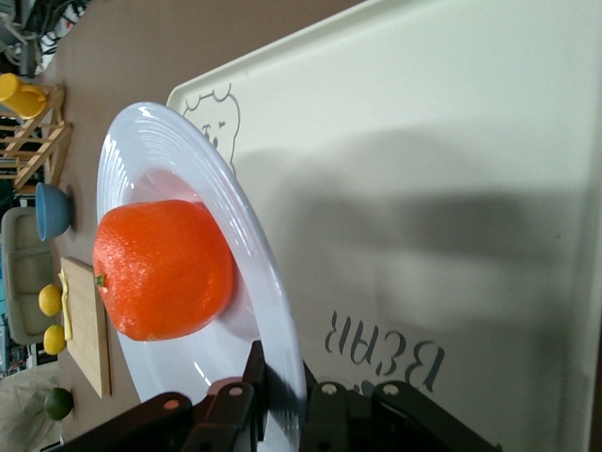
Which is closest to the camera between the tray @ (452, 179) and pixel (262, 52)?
The tray @ (452, 179)
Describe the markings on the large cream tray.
dark lettering and a line-drawn animal
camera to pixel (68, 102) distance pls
About 83.4 centimeters
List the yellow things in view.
two lemons, a cup, a thin item on the board
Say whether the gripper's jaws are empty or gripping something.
gripping something
